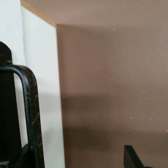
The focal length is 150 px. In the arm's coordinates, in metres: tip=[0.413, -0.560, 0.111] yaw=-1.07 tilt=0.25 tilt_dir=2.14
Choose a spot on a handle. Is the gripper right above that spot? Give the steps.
Handle: at (32, 118)
Going straight down, the gripper lands at: (99, 122)
Error right in the picture ≈ -0.024 m
Error up in the picture ≈ 0.050 m
Picture right, in the arm's axes = (cos(yaw), sin(yaw)) = (cos(-1.07), sin(-1.07)) = (0.480, -0.877)
Picture up, in the arm's axes = (-sin(yaw), cos(yaw)) = (0.877, 0.480)
Move = error right · picture right + error up · picture up = -0.024 · (0.480, -0.877) + 0.050 · (0.877, 0.480) = (0.032, 0.045) m
Target = tip + move = (0.413, -0.560) + (0.032, 0.045) = (0.445, -0.515) m
Length of the move = √(0.032² + 0.045²) = 0.055 m
Lined up (within 0.02 m)? 0.055 ≥ 0.02, so no
